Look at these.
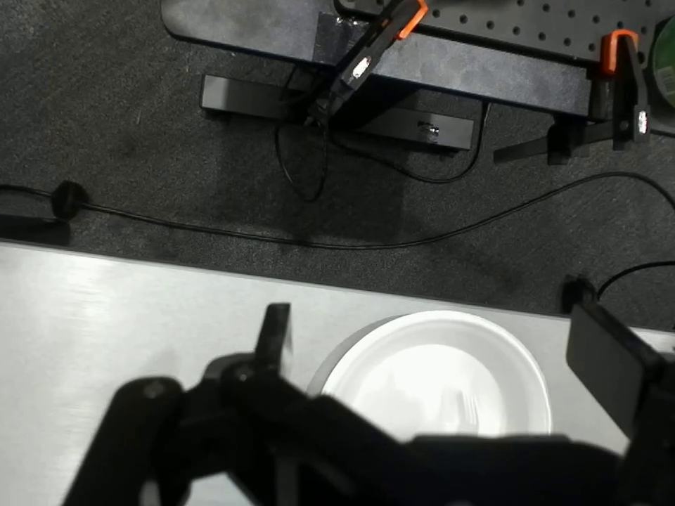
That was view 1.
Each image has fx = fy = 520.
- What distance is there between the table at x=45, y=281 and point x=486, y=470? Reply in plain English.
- roughly 0.422 m
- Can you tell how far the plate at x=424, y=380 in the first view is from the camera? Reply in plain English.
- Approximately 0.489 m.
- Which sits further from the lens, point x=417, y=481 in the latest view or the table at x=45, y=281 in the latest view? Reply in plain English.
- The table at x=45, y=281 in the latest view lies farther out.
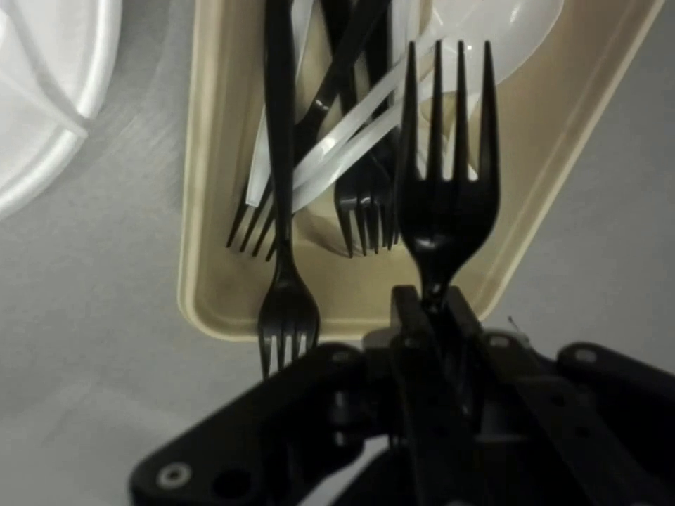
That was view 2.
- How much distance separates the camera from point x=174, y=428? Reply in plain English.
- The camera is 0.342 m from point x=174, y=428.
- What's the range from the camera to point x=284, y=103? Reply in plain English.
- The camera is 0.192 m from point x=284, y=103.
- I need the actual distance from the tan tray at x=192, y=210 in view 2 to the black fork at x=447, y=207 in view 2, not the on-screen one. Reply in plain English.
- roughly 0.087 m
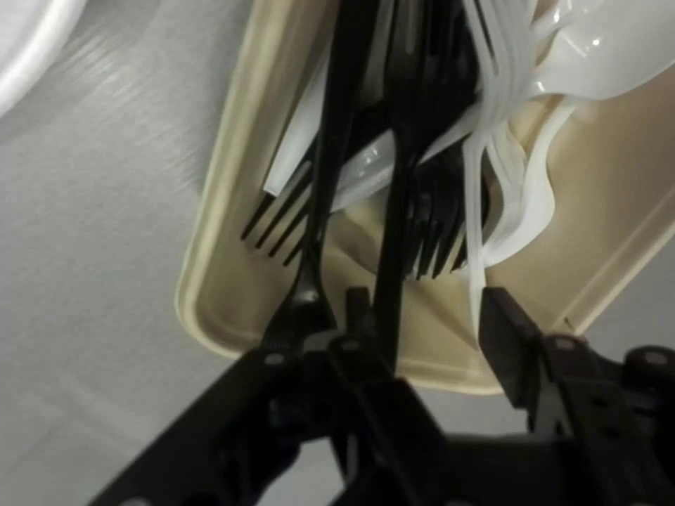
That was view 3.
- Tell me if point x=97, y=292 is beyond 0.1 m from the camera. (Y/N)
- Y
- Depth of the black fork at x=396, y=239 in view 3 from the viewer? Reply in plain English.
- The depth is 0.177 m.
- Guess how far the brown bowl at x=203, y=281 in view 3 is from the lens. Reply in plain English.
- Looks like 0.156 m.
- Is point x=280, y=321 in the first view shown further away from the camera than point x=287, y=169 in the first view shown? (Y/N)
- N
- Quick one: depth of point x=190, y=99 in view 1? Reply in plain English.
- 1.177 m or so.
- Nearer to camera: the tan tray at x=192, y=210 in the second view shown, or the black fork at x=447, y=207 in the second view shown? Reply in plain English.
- The black fork is the nearer one.
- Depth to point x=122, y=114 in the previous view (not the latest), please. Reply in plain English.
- Estimated at 0.205 m.
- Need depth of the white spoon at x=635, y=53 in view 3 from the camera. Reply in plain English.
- Depth: 0.159 m.
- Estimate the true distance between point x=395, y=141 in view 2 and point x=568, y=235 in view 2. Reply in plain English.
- 0.157 m or so.
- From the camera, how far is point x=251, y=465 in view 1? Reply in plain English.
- It's roughly 0.115 m from the lens.
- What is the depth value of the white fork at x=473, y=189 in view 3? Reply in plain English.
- The white fork at x=473, y=189 in view 3 sits about 0.175 m away.
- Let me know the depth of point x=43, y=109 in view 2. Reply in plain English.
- Point x=43, y=109 in view 2 sits about 0.167 m away.
